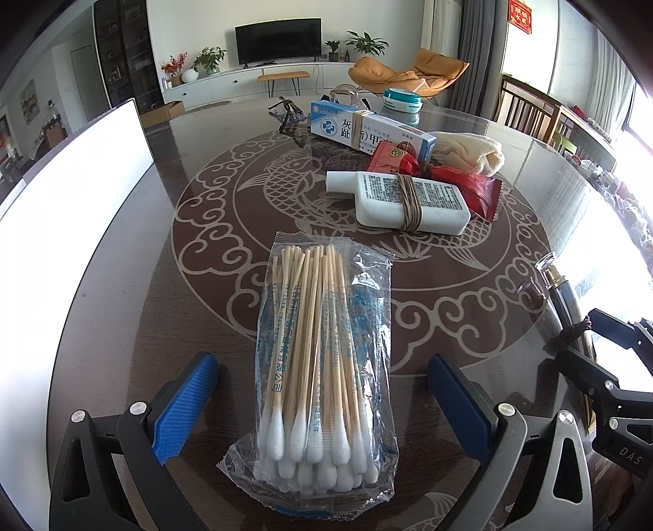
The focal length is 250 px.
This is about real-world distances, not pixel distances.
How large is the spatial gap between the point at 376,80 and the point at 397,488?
1952 millimetres

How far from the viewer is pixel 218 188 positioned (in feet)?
0.661

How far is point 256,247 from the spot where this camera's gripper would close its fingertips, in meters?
0.076

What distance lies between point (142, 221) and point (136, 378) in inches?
5.78

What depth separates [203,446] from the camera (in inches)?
3.55

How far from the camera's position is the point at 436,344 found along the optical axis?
12.0 centimetres

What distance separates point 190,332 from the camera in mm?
124

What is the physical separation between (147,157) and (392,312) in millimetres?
338

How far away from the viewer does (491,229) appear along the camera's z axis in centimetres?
17.2

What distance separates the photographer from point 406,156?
181mm

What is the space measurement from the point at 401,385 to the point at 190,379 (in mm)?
93

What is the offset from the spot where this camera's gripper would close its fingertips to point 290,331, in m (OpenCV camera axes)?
(-0.011, -0.016, -0.033)

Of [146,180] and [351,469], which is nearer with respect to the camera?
[351,469]

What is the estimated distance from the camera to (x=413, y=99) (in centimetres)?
32.7

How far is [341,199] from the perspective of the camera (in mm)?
187

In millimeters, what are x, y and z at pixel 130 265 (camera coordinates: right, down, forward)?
(-145, -15, 153)

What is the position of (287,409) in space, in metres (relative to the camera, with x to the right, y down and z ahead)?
(-0.011, 0.044, 0.080)

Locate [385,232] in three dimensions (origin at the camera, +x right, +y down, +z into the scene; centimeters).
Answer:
(4.5, -3.6, 16.6)

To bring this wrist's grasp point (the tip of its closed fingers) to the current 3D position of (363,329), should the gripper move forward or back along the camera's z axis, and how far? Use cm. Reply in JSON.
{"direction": "back", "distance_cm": 3.0}

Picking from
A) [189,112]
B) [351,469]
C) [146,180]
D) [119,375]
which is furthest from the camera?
[189,112]

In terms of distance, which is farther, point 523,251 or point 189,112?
point 189,112

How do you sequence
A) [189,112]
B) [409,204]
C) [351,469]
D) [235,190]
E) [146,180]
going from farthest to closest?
[189,112], [146,180], [235,190], [409,204], [351,469]

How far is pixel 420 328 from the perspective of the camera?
125 mm

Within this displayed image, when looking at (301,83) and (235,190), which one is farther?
(301,83)

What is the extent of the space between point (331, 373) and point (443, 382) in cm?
4.9

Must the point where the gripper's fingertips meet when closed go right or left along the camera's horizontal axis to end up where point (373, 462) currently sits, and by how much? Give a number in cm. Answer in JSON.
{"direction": "right", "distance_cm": 1.9}

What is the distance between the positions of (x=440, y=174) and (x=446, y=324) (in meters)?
0.126
